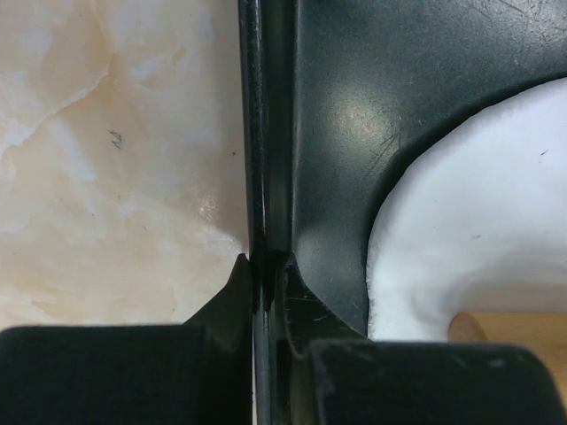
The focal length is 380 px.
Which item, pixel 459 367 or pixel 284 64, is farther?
pixel 284 64

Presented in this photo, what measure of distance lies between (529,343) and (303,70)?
132mm

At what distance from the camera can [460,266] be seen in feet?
0.497

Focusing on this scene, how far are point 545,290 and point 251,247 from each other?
0.397ft

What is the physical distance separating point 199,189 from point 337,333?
8.2 cm

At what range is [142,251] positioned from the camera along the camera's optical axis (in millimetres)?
155

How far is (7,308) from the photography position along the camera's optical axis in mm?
169

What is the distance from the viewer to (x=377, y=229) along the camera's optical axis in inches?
5.71

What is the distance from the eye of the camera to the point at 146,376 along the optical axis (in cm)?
3.2

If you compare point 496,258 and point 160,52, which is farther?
point 496,258

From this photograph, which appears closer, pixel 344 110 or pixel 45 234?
pixel 344 110

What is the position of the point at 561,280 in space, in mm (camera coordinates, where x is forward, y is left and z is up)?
(155, -111, -27)

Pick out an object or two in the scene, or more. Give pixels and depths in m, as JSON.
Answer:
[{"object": "tray", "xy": [347, 106], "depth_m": 0.128}]

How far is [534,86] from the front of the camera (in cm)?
12.5

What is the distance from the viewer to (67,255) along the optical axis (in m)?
0.156

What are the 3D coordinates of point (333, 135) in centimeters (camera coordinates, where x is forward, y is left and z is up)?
(13.2, -1.7, 2.6)

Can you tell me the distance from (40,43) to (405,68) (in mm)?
117

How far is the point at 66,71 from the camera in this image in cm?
12.2
